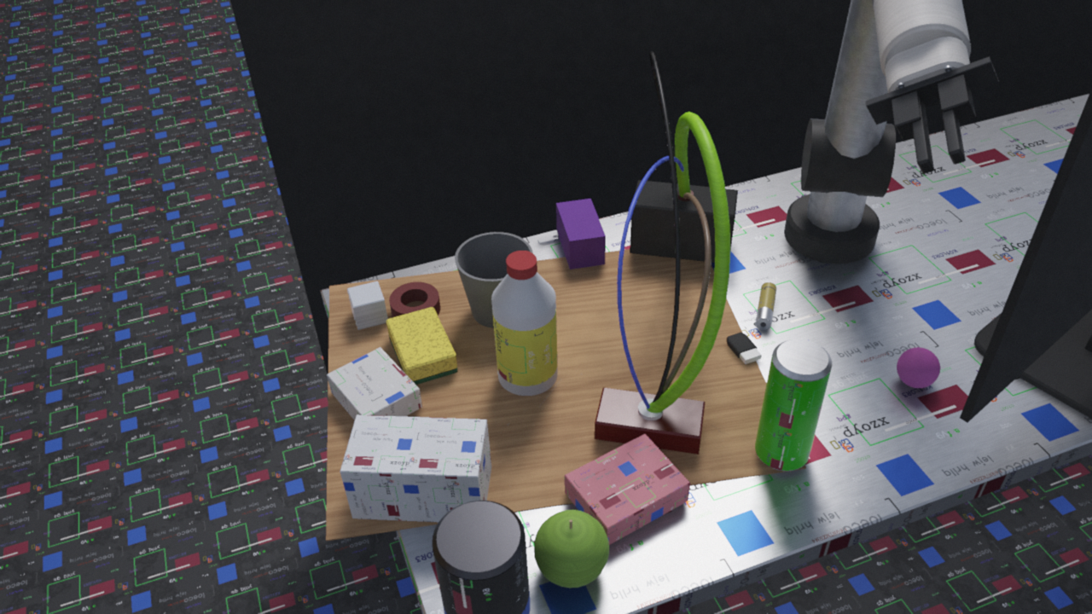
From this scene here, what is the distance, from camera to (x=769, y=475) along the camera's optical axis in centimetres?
91.2

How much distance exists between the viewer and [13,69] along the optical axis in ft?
10.809

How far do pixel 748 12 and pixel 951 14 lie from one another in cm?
78.5

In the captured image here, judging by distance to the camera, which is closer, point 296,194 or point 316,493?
point 296,194

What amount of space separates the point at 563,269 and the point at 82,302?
1678 millimetres

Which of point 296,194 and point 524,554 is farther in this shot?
point 296,194

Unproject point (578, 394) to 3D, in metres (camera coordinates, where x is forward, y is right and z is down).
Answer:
(0.996, 0.035, 0.093)

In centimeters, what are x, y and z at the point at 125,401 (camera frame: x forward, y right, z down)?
(208.8, -93.5, 21.0)

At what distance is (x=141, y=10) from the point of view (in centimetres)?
363.5

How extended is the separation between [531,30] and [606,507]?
2.479ft

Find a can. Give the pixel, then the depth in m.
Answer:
(482, 560), 0.721 m

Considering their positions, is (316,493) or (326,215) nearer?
(326,215)

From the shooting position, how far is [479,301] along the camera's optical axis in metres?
1.045

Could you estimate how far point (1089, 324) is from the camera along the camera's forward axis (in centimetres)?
104.3

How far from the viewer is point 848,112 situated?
1027 mm

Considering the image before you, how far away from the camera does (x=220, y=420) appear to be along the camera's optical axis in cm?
203.7

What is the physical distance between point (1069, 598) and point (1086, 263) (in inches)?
43.55

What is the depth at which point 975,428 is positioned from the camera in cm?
94.9

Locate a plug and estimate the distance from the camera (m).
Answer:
(743, 347), 1.028 m
